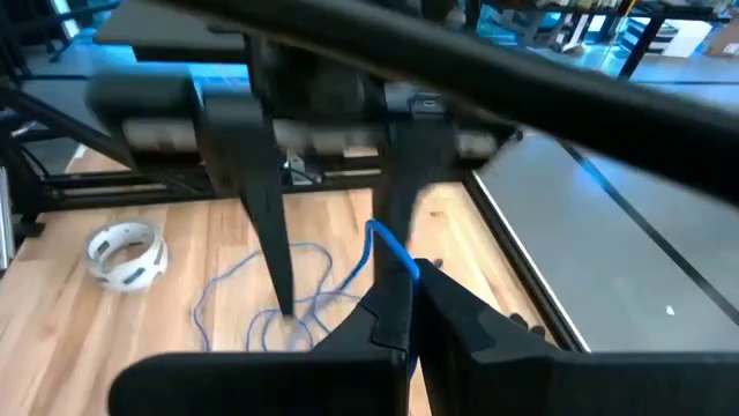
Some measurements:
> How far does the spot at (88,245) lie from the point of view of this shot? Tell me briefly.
About 49 centimeters from the camera.
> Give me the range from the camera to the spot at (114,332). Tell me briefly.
About 46 centimeters from the camera.
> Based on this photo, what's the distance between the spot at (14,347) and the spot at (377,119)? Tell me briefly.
roughly 54 centimeters
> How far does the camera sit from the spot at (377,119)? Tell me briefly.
Looks like 17 centimeters.
